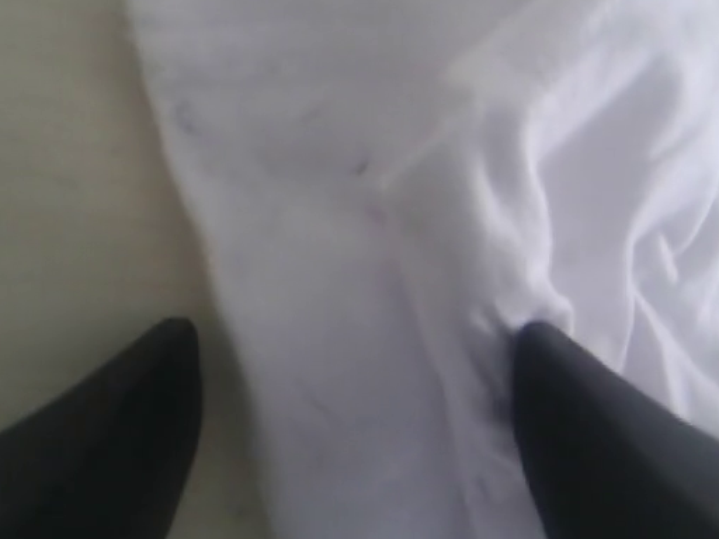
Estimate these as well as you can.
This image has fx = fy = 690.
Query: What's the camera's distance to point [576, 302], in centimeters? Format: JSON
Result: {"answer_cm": 14.9}
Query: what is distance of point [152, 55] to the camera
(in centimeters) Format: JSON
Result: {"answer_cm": 12.5}
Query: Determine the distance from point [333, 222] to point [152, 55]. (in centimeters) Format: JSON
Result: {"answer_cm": 4.6}
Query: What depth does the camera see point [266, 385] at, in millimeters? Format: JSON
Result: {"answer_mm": 136}
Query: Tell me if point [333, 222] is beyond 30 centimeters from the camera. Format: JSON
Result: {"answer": false}
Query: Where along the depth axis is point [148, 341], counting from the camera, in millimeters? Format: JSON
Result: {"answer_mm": 105}
